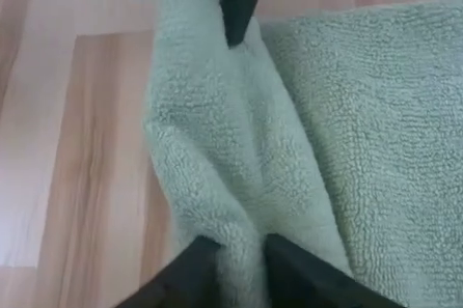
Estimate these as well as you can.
What movement along the gripper's own three axes takes its tips to the towel near [343, 133]?
1) 41 millimetres to the left, 31 millimetres up, 30 millimetres forward
2) 41 millimetres to the left, 31 millimetres down, 30 millimetres forward
3) 41 millimetres to the right, 31 millimetres up, 30 millimetres forward
4) 41 millimetres to the right, 31 millimetres down, 30 millimetres forward
Answer: 3
